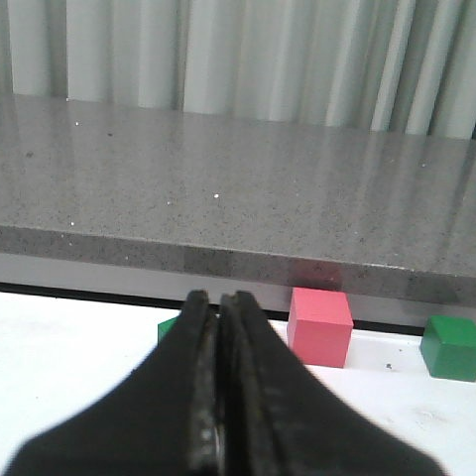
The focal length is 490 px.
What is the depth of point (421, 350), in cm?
56.8
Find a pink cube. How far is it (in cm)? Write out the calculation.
Position in the image: (320, 321)
Edges: (315, 364), (324, 291)
Span in pixels = sqrt((324 - 315)^2 + (364 - 291)^2) = 74 px
True span: about 8.0 cm
Distance from the camera = focal length * true span / span in pixels = 490 * 8.0 / 74 = 53.0 cm
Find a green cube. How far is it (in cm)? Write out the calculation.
Position in the image: (453, 346)
Edges: (450, 379), (457, 318)
Span in pixels = sqrt((457 - 450)^2 + (379 - 318)^2) = 61 px
True span: about 6.7 cm
Distance from the camera = focal length * true span / span in pixels = 490 * 6.7 / 61 = 53.8 cm
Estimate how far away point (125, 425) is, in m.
0.062
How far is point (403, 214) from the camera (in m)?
0.693
